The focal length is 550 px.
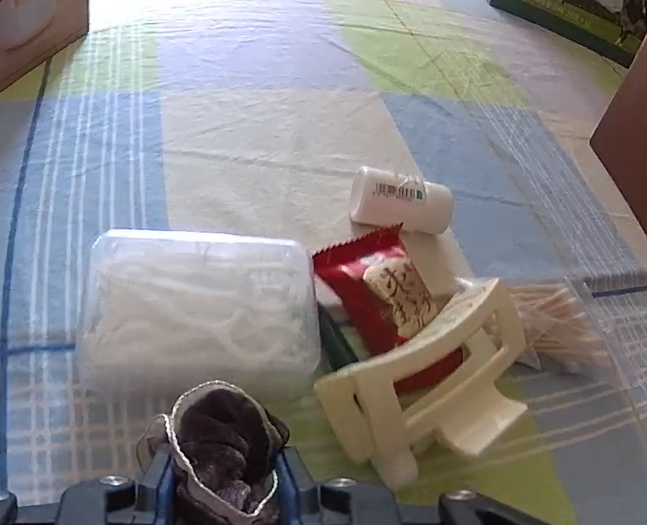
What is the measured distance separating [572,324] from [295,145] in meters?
0.171

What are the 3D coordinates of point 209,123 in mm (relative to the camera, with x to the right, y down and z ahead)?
(-61, -78, 294)

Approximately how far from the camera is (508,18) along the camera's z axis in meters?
0.552

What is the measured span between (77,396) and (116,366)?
23mm

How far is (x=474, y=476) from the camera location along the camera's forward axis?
0.650 feet

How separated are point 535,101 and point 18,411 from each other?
42.7 cm

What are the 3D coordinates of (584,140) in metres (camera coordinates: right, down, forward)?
(0.214, -0.102, 0.405)

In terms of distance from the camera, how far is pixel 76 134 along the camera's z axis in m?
0.265

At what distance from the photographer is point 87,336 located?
172 mm

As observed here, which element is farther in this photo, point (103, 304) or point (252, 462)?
point (103, 304)

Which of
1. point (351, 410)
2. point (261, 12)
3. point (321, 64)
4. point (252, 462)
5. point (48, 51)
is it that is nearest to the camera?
point (252, 462)

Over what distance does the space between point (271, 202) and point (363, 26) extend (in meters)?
0.243

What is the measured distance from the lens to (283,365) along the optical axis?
0.191m

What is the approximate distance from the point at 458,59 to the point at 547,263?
222mm

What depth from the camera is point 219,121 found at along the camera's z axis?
297mm

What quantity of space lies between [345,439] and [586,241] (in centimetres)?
23.2

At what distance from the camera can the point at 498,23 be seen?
1.734 feet

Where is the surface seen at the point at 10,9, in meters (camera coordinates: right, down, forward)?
(-0.166, -0.149, 0.249)

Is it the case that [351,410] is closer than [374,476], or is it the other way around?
[351,410]

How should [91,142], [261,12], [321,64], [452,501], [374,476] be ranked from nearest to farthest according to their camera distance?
[452,501] < [374,476] < [91,142] < [321,64] < [261,12]

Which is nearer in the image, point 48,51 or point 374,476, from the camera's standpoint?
point 374,476

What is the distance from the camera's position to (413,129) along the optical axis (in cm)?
33.9

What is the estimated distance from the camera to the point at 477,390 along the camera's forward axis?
18.9 cm
